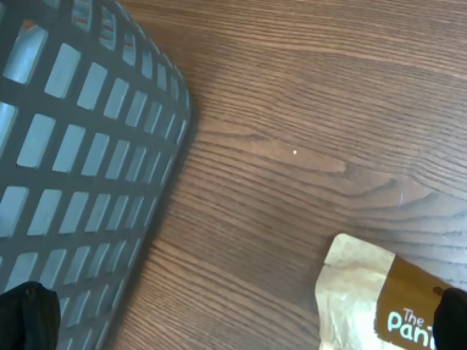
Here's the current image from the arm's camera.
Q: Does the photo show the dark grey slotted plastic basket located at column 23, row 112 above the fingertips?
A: Yes.
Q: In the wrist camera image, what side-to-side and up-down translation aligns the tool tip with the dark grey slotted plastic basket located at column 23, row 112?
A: 3.8 inches left, then 0.7 inches up.
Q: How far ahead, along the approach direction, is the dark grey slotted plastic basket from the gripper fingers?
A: 3.8 inches.
